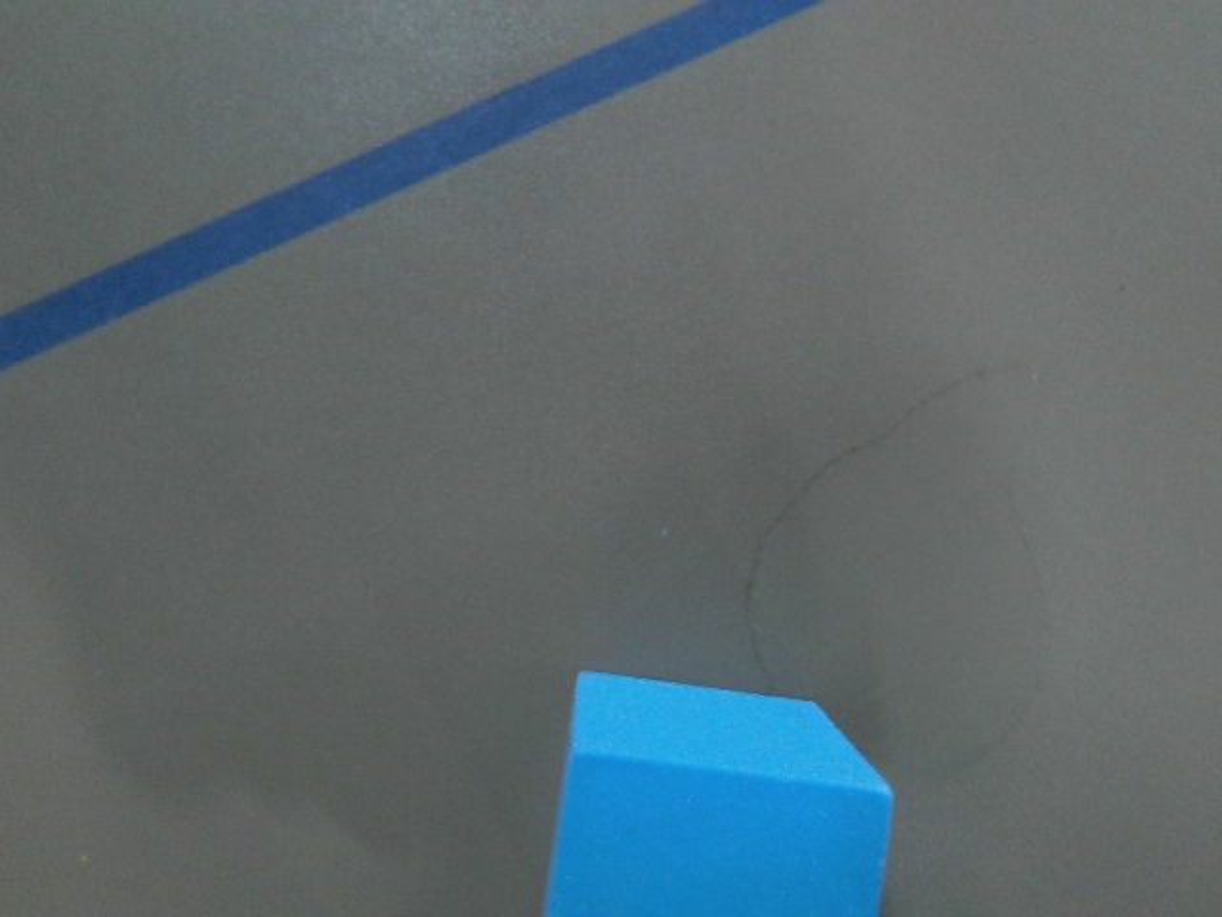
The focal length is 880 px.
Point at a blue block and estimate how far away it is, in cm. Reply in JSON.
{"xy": [715, 803], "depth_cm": 12.6}
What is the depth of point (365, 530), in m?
0.19
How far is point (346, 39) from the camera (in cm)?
18.9
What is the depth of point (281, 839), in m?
0.19
